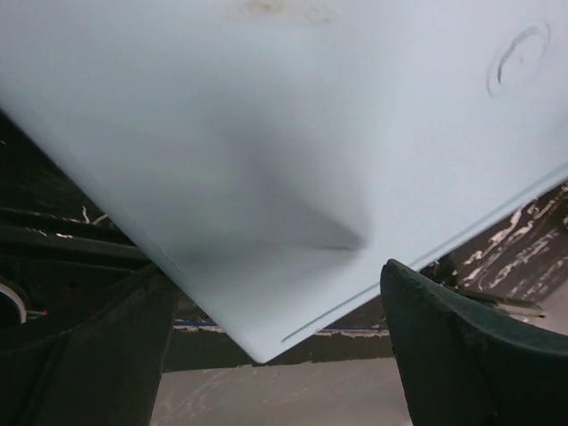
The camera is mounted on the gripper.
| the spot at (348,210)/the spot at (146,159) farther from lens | the spot at (348,210) |
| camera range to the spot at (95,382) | 8.4 cm |
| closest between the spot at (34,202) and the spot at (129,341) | the spot at (129,341) |
